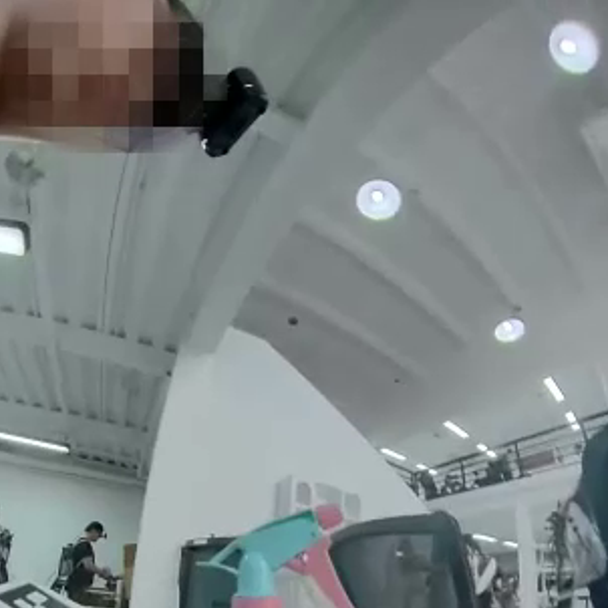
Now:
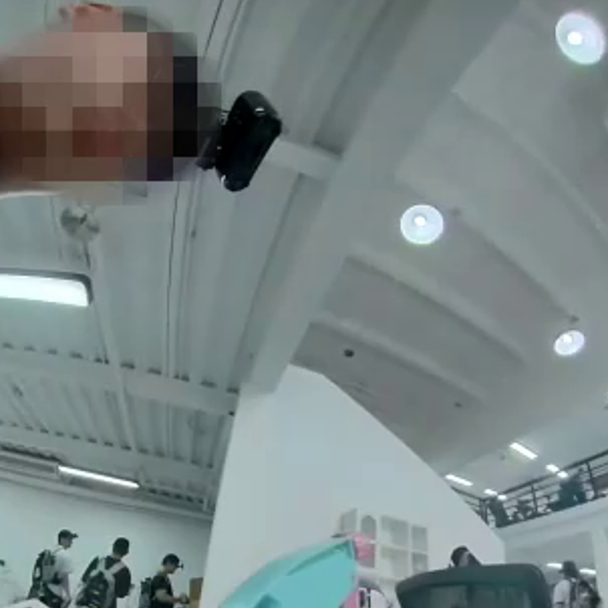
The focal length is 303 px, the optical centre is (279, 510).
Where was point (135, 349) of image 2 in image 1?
[70, 303]
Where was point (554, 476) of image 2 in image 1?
[483, 454]
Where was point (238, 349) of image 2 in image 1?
[179, 308]
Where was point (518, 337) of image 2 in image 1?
[461, 320]
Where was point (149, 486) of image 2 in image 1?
[80, 450]
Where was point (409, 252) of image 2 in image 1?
[362, 226]
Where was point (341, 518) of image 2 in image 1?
[277, 485]
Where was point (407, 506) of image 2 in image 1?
[342, 475]
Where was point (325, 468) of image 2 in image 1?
[262, 434]
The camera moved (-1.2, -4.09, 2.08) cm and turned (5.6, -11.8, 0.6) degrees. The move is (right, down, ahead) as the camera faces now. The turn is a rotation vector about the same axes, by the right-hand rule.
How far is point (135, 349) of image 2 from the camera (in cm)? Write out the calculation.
Match in image 1: (70, 303)
Lens distortion: too large to triangulate
Depth by eye ≈ 210.1 cm
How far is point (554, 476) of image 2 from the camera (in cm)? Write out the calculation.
Match in image 1: (483, 454)
Lens distortion: too large to triangulate
Depth by eye ≈ 420.2 cm
